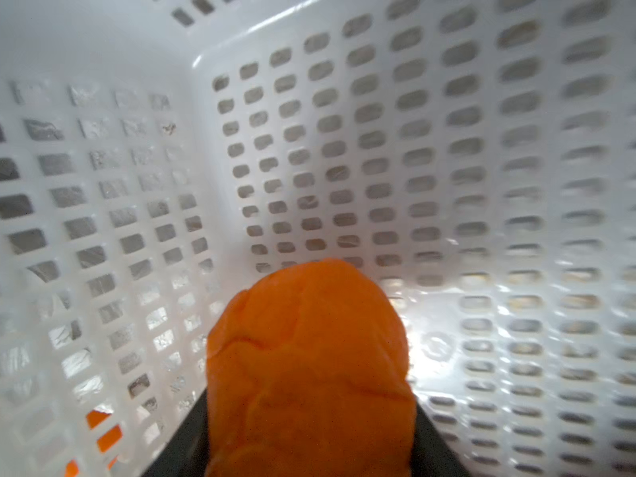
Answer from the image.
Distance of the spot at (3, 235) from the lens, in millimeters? 73 millimeters
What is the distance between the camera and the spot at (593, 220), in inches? 3.7 inches
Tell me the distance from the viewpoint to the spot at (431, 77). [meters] 0.096 meters
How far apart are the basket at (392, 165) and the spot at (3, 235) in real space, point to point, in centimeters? 12.8 centimeters
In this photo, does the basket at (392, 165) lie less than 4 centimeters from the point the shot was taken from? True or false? false
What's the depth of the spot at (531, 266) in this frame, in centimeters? 10.3 centimeters
